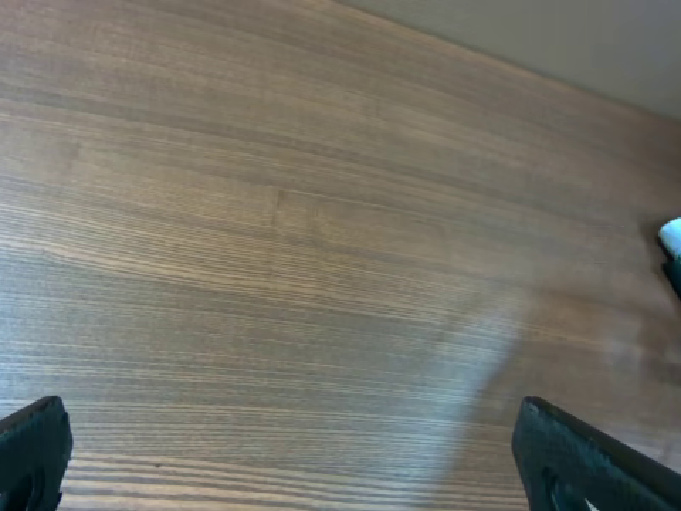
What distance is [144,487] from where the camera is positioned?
268mm

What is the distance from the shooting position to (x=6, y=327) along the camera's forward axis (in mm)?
270

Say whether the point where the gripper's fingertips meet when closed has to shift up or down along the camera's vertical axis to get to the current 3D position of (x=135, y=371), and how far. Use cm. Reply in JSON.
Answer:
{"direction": "down", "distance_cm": 4.2}

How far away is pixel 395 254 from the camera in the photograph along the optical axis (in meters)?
0.419

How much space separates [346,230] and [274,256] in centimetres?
7.4

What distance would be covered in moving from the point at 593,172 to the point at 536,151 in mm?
87

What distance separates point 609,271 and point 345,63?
367 millimetres

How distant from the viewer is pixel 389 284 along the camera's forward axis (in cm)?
40.4

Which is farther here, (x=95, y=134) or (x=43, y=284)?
(x=95, y=134)

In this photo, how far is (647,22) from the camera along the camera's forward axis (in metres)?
0.582

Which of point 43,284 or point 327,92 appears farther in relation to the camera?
point 327,92

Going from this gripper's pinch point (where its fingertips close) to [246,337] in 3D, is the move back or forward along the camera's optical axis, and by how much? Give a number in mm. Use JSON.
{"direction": "forward", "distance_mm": 238}

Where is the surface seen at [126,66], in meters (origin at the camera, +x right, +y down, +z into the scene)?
(-0.187, -0.166, 0.385)

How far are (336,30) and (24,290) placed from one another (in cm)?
41.2

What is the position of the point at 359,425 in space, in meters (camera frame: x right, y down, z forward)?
(0.013, 0.125, 0.341)

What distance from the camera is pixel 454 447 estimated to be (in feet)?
1.200

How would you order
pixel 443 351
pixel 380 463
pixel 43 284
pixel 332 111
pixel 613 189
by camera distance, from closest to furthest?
pixel 43 284, pixel 380 463, pixel 443 351, pixel 332 111, pixel 613 189

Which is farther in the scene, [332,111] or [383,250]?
[332,111]

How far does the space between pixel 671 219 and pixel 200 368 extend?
61.8 cm

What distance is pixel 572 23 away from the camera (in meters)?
0.579

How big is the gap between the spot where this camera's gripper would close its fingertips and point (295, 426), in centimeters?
24.3

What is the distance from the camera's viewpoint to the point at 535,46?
0.608 meters

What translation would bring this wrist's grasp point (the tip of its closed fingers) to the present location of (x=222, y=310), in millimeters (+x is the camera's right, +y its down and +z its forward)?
(-77, 6, 238)

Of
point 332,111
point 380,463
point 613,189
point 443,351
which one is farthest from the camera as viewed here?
point 613,189

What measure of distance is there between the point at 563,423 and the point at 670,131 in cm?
80.4

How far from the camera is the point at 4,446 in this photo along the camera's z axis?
0.069m

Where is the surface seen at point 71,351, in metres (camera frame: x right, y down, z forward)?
(-0.173, 0.062, 0.280)
